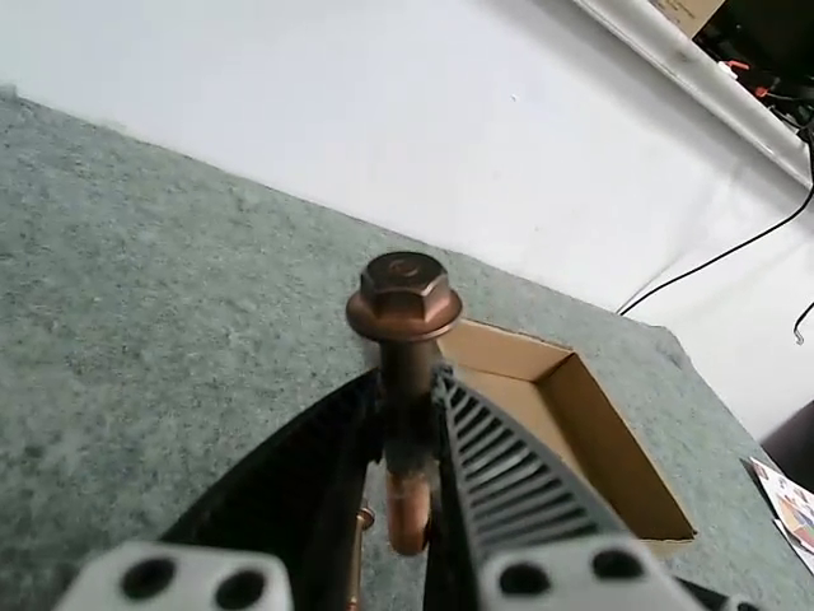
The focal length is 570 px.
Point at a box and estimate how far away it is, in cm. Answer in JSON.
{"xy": [538, 381], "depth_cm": 46.0}
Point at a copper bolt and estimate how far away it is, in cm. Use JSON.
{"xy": [405, 306], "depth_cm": 10.9}
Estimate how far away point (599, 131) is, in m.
0.54
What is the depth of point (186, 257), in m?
0.34
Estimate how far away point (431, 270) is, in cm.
11.5
